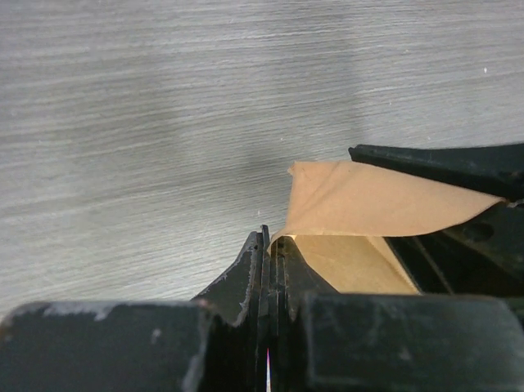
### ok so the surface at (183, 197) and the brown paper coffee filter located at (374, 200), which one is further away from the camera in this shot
surface at (183, 197)

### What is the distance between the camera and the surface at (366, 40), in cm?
29.6

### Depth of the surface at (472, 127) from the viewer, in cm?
33.7

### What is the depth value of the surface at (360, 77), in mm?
298

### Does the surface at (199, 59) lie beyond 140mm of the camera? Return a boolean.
True

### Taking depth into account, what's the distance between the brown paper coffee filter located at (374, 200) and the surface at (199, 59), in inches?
7.1

